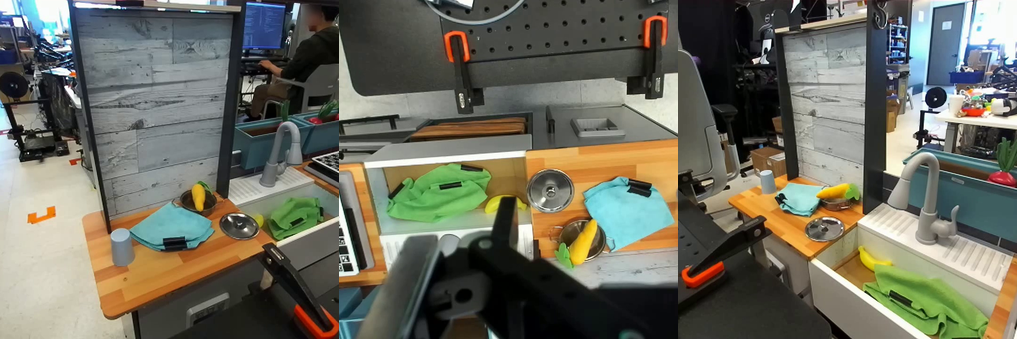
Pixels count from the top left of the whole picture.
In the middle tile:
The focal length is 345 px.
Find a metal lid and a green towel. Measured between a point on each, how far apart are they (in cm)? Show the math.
Metal lid: pixel (550, 190), depth ≈ 73.7 cm
Green towel: pixel (441, 195), depth ≈ 80.7 cm
Offset in the image plane ≈ 25.6 cm
Depth offset = 80.7 - 73.7 = 7.0 cm
Straight-line distance = sqrt(offset in the image plane^2 + depth offset^2) = sqrt(25.6^2 + 7.0^2) = 26.5 cm
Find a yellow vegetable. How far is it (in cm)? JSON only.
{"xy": [584, 242], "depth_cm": 72.1}
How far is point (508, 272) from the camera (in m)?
0.094
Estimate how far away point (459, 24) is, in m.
0.664
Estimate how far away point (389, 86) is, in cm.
70.7
